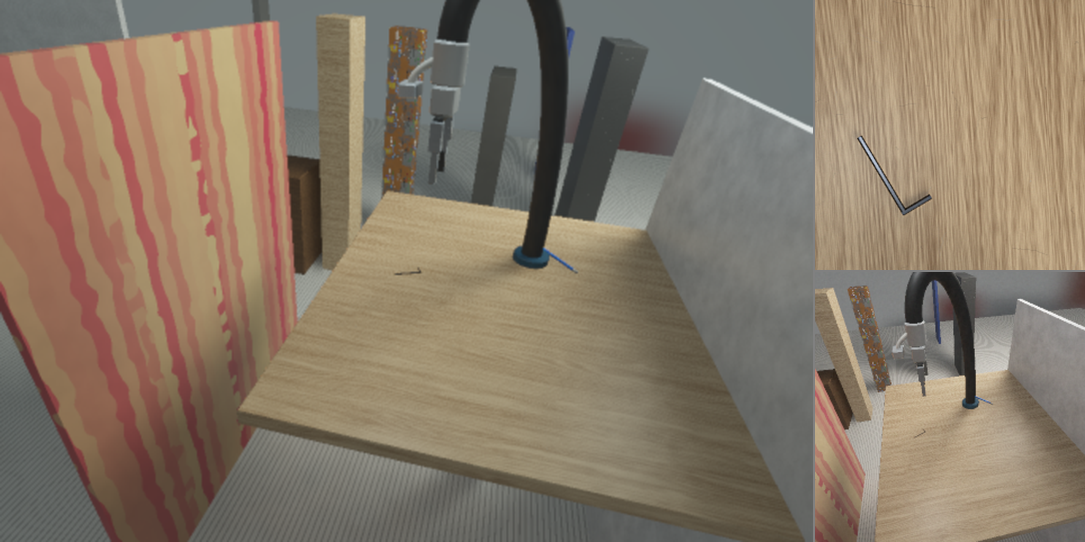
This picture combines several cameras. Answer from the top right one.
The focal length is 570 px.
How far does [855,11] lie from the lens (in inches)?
15.52

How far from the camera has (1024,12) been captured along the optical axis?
417 millimetres

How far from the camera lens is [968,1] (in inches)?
16.12

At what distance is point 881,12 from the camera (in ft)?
1.305

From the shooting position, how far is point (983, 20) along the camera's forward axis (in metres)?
0.411

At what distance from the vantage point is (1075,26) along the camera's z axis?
42.3 cm

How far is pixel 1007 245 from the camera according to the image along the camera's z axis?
0.410 meters
